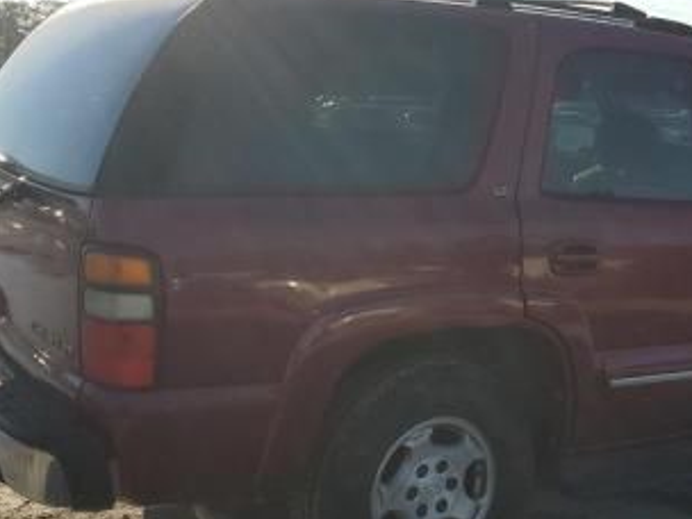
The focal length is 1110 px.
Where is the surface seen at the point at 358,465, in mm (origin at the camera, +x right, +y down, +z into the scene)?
(41, 641, 3459)

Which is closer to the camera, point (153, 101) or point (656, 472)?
point (153, 101)

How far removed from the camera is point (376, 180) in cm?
347

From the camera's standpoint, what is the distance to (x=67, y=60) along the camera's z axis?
388 cm

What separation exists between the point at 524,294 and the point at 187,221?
1.17 m

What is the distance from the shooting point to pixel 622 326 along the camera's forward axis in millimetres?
3913

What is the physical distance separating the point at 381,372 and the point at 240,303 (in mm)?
574

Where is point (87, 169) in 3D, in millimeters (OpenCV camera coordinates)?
(-719, -251, 3233)

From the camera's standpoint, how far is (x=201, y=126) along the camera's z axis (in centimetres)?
322

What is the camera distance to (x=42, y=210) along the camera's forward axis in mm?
3392

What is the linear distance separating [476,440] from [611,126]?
4.08 ft

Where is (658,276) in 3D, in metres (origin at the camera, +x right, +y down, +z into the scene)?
(1.14, 0.06, 3.97)

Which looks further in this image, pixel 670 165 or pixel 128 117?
pixel 670 165

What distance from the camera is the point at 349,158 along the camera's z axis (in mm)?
3444

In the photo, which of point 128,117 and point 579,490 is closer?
point 128,117

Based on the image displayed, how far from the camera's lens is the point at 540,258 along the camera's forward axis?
369 centimetres

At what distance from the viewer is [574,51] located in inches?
152

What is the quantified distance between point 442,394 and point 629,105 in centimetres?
133

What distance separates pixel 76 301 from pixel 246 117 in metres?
0.71

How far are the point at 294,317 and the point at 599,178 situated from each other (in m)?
1.30

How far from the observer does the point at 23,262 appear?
140 inches
